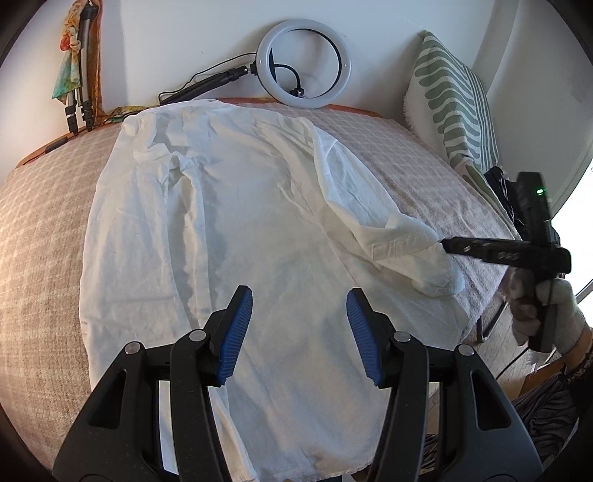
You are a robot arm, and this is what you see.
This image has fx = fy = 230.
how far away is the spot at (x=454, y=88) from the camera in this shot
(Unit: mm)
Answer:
I'd estimate 517 millimeters.
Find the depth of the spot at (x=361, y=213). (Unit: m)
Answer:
The spot at (x=361, y=213) sits about 0.268 meters away.
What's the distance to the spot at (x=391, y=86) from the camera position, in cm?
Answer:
Somewhere near 62.5 centimeters.
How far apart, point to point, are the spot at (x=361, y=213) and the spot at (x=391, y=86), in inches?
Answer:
26.4 inches
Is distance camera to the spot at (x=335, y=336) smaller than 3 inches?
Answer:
No
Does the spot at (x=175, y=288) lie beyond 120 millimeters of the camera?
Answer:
Yes
